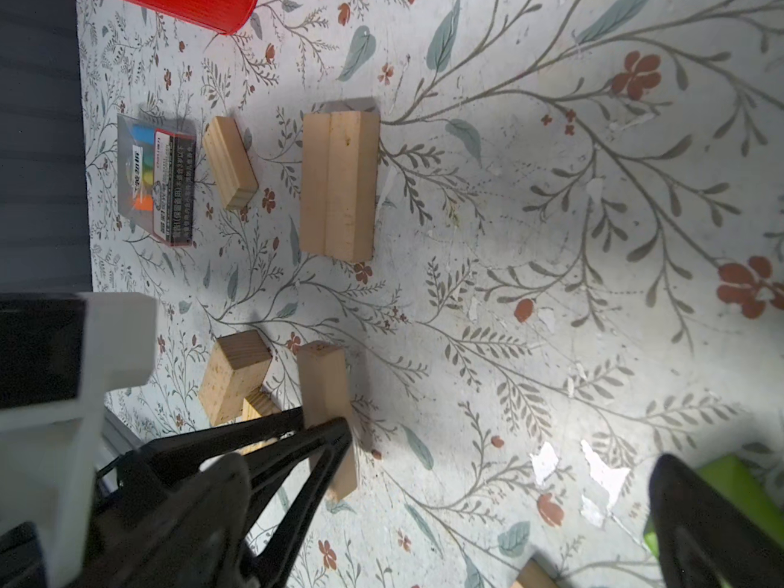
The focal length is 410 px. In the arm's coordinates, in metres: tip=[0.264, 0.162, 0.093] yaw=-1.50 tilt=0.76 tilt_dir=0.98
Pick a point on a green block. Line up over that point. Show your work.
Green block: at (749, 493)
Where the gripper would land: (573, 372)
Error right in the image ≈ 0.058 m
Error up in the image ≈ -0.022 m
Image right, in the arm's axes = (cos(yaw), sin(yaw)) = (cos(-1.50), sin(-1.50)) = (0.071, -0.997)
Image up, in the arm's axes = (-sin(yaw), cos(yaw)) = (0.997, 0.071)
Move = error right × image right + error up × image up = 0.058 × (0.071, -0.997) + (-0.022) × (0.997, 0.071) = (-0.018, -0.059) m
Goal = tip + move = (0.264, 0.162) + (-0.018, -0.059) = (0.246, 0.103) m
Distance to move = √((-0.018)² + (-0.059)²) = 0.062 m
Lined up to begin with (within 0.02 m)? 0.062 ≥ 0.02, so no
